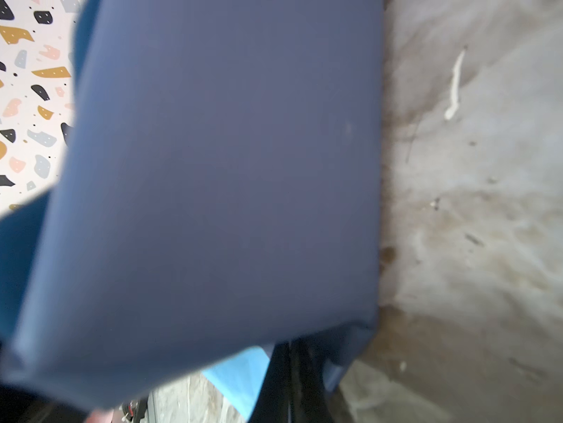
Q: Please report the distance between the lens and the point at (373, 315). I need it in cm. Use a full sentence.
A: The estimated depth of the point at (373, 315) from the camera is 7.2 centimetres.
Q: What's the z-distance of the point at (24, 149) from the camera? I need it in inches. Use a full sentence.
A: The z-distance from the camera to the point at (24, 149) is 20.3 inches.
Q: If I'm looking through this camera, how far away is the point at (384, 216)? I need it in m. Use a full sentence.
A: The point at (384, 216) is at a depth of 0.079 metres.
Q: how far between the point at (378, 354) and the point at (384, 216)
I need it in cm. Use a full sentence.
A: The point at (378, 354) and the point at (384, 216) sit about 4.1 centimetres from each other.
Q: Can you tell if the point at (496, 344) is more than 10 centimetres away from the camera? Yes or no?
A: No
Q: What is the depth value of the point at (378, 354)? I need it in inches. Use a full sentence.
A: The point at (378, 354) lies at roughly 2.9 inches from the camera.
